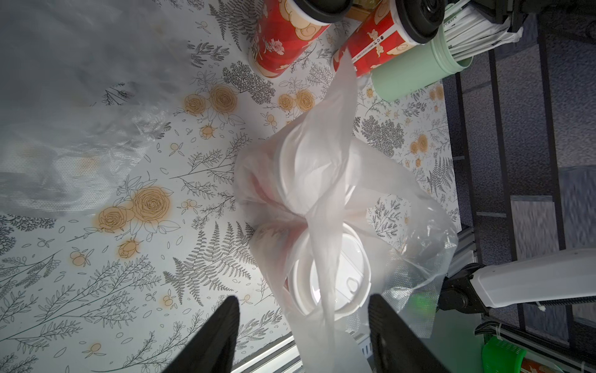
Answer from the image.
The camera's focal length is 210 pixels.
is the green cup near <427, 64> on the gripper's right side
Yes
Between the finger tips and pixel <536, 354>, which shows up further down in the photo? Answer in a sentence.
Pixel <536, 354> is further down in the photo.
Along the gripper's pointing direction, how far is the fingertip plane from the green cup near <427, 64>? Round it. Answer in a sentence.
Depth-wise, along the approach, the green cup near <427, 64> lies in front of the fingers by 0.37 metres.
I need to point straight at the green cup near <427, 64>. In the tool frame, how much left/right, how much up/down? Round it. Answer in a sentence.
The in-plane displacement from the gripper axis to the green cup near <427, 64> amounts to 0.23 metres right and 0.10 metres up.
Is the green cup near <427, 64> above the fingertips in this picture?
Yes.
